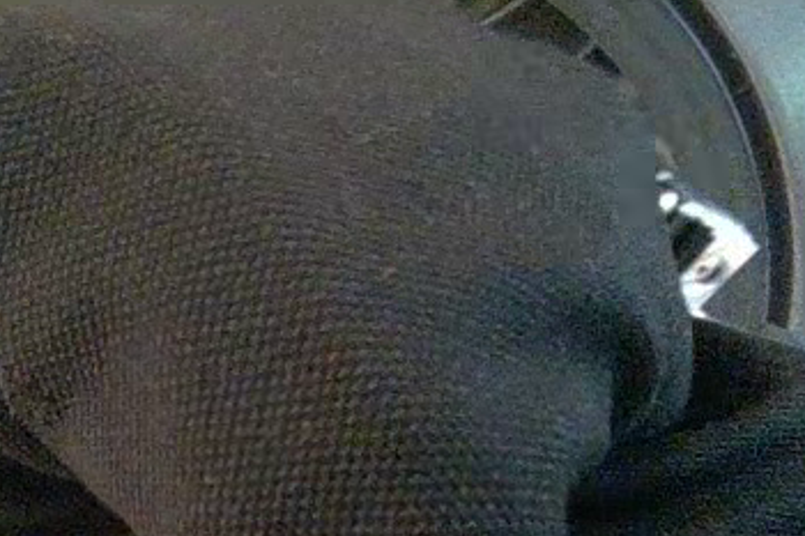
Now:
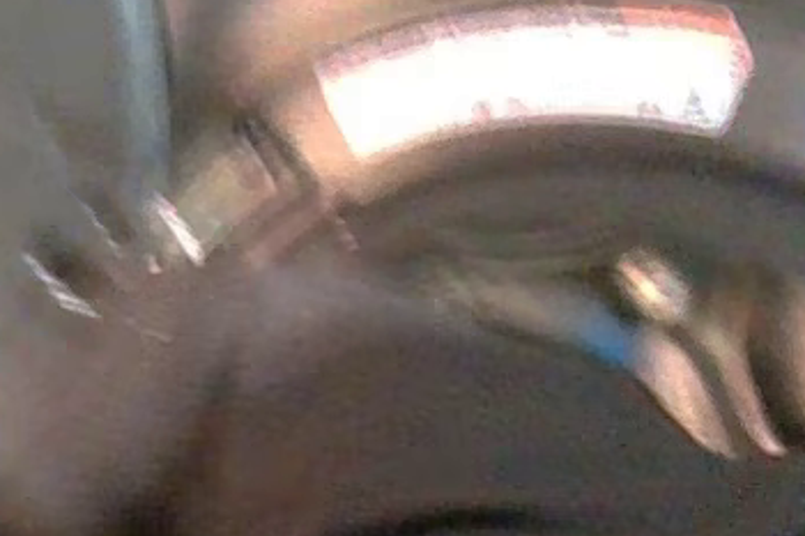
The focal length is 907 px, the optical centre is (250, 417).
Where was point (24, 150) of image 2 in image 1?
out of view
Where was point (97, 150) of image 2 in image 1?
out of view
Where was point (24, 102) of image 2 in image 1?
out of view
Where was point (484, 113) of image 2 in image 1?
out of view
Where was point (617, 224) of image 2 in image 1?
out of view
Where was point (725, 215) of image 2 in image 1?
out of view
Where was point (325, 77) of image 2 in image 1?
out of view
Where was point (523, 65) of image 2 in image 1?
out of view
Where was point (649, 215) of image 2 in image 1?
out of view
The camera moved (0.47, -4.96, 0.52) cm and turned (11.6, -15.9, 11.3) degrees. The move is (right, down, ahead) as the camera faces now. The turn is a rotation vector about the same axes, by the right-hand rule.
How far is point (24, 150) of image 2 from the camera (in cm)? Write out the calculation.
In image 1: out of view, so can't triangulate
Depth by eye ≈ 27.7 cm
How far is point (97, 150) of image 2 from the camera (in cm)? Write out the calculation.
In image 1: out of view, so can't triangulate
Depth by eye ≈ 28.1 cm
